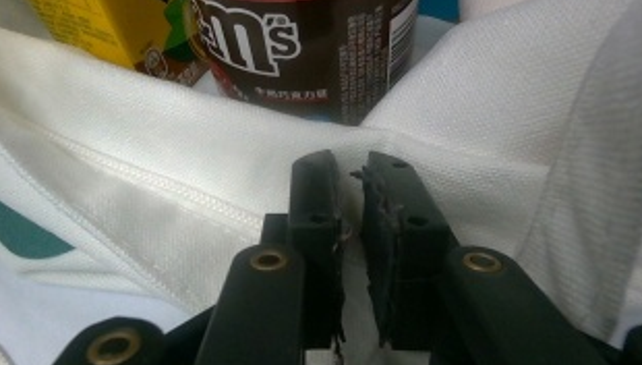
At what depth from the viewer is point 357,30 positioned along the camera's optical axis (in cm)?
10.5

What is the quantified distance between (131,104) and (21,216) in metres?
0.057

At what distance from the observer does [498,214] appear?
0.097 m

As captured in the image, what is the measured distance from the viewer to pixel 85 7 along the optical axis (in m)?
0.128

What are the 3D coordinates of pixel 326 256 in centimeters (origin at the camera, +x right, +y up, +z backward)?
(0.1, -1.2, -7.3)

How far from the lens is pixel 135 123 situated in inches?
4.63

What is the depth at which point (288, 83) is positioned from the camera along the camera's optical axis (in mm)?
114

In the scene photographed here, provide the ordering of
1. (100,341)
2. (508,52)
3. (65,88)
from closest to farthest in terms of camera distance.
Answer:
1. (100,341)
2. (508,52)
3. (65,88)

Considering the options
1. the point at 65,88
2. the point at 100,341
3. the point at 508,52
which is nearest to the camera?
the point at 100,341

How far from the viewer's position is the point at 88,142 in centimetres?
12.2

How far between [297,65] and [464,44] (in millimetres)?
40

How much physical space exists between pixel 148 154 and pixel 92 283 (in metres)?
0.040

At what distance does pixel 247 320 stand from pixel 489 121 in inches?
2.90

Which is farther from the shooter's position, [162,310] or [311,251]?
[162,310]

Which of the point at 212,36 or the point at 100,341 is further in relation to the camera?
the point at 212,36

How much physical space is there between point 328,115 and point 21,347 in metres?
0.102

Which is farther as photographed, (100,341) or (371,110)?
(371,110)

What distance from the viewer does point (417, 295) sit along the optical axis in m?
0.075

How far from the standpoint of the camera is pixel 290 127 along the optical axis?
0.367ft

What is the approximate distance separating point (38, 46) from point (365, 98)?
0.094m

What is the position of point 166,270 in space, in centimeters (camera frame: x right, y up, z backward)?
(-3.3, -1.9, -9.5)

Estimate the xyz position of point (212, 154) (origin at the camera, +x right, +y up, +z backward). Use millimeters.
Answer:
(-28, 7, -115)

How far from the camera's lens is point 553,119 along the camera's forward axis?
0.327ft
